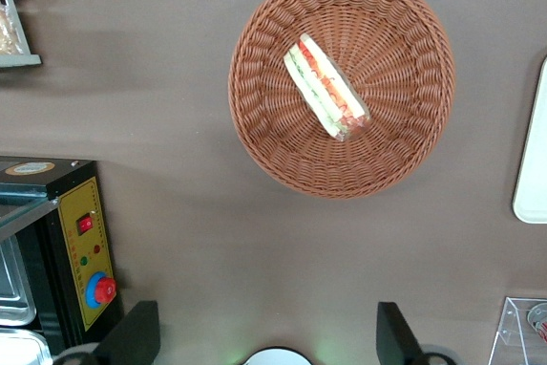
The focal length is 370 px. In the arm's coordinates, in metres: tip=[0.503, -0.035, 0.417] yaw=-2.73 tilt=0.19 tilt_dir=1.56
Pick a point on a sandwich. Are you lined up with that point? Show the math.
Sandwich: pixel (325, 88)
Going straight down, the gripper lands at: (309, 132)
Error right in the image ≈ 0.023 m
Error up in the image ≈ 0.070 m
Image right, in the arm's axes = (cos(yaw), sin(yaw)) = (cos(-2.73), sin(-2.73)) = (-0.916, -0.400)
Image up, in the arm's axes = (-sin(yaw), cos(yaw)) = (0.400, -0.916)
Move = error right * image right + error up * image up = 0.023 * (-0.916, -0.400) + 0.070 * (0.400, -0.916) = (0.007, -0.073) m
New position = tip + move = (0.503, -0.035) + (0.007, -0.073) = (0.510, -0.108) m
Distance to move = sqrt(0.007^2 + (-0.073)^2) = 0.073 m
Lined up (within 0.02 m)? 0.073 >= 0.02, so no
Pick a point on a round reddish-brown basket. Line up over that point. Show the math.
Round reddish-brown basket: pixel (268, 137)
Going straight down, the gripper lands at: (309, 132)
Error right in the image ≈ -0.059 m
Error up in the image ≈ -0.005 m
Image right, in the arm's axes = (cos(yaw), sin(yaw)) = (cos(-2.73), sin(-2.73)) = (-0.916, -0.400)
Image up, in the arm's axes = (-sin(yaw), cos(yaw)) = (0.400, -0.916)
Move = error right * image right + error up * image up = -0.059 * (-0.916, -0.400) + (-0.005) * (0.400, -0.916) = (0.052, 0.028) m
New position = tip + move = (0.503, -0.035) + (0.052, 0.028) = (0.555, -0.007) m
Distance to move = sqrt(0.052^2 + 0.028^2) = 0.059 m
Lined up to begin with (within 0.02 m)? 0.059 >= 0.02, so no
